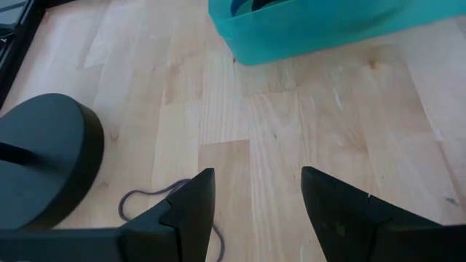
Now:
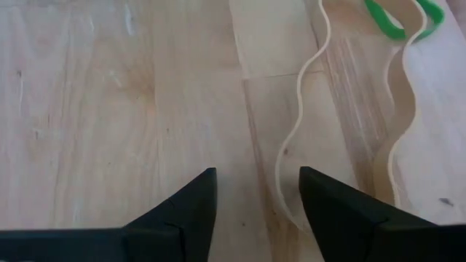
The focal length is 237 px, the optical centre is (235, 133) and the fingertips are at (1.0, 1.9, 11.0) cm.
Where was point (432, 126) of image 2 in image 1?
out of view
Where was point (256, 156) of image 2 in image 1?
[460, 200]
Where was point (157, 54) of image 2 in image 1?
[363, 122]
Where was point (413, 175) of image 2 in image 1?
out of view
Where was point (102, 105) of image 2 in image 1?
[332, 158]
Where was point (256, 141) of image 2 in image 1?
[459, 190]
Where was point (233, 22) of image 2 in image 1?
[420, 97]
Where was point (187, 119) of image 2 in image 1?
[396, 170]
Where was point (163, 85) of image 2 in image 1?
[372, 145]
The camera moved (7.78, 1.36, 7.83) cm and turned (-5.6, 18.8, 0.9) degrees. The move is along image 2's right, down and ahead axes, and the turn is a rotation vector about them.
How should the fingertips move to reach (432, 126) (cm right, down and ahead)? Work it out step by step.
Same point in image 1: out of view, so can't triangulate
Depth ≈ 12.2 cm
Right of the camera ≈ 10.3 cm
Down from the camera ≈ -0.4 cm
Offset = (right, down, depth) - fingertips = (10.3, -0.4, 12.2) - (1.0, 1.9, 11.0) = (9.3, -2.3, 1.2) cm
Between the fingers? no
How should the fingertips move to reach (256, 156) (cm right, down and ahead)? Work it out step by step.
Same point in image 1: (460, 200)
Lens distortion: small
With the camera's turn undone = (460, 200) rotated by (5.6, -18.8, -0.9) degrees = (342, 162)
Shift in x = 342 - 256 = 86 px
Pixels from centre = 342 - 235 = 107 px
Depth = (focal length × move right - pixels from centre × move ahead) / shift = (237 × 7.78 - 107 × 7.83) / 86 = (1843.86 - 837.81) / 86 = 1006.05 / 86 = 11.7 cm
Right of the camera = (x - centre x) × depth / focal length = (256 - 235) × 11.7 / 237 = 1.0 cm
Down from the camera = (y - centre y) × depth / focal length = (156 - 133) × 11.7 / 237 = 1.1 cm
Offset = (right, down, depth) - fingertips = (1.0, 1.1, 11.7) - (1.0, 1.9, 11.0) = (0.0, -0.8, 0.7) cm
Between the fingers? maybe
